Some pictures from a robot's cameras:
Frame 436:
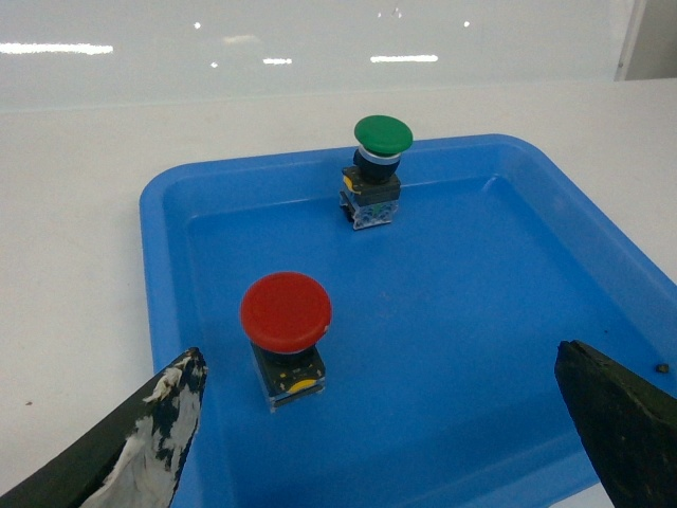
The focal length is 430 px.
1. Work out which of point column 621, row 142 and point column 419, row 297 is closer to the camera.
Point column 419, row 297.
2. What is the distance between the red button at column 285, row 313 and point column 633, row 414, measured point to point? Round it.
13 cm.
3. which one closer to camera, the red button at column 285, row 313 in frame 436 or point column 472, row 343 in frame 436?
The red button at column 285, row 313 in frame 436.
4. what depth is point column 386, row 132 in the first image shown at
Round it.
27 cm.
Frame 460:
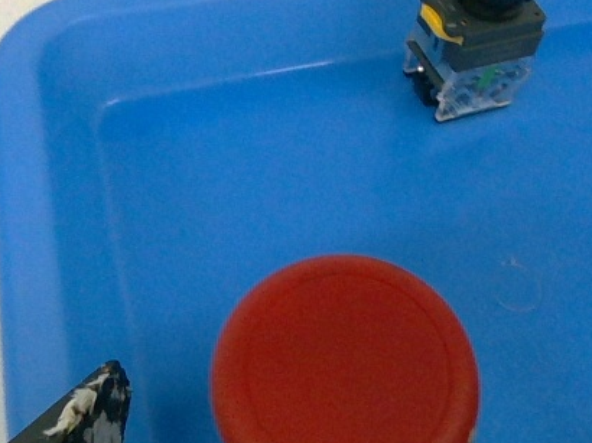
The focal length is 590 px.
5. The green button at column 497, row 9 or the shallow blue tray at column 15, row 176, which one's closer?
The shallow blue tray.
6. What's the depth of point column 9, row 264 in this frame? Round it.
14 cm.
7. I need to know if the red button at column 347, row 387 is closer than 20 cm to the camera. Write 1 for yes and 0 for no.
1
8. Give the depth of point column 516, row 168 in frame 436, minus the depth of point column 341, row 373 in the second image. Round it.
30 cm.
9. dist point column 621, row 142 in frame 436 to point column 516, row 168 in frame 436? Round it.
19 cm.
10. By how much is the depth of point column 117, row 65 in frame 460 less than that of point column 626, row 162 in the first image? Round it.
25 cm.
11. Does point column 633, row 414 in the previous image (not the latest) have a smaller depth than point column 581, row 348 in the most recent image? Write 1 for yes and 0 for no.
1
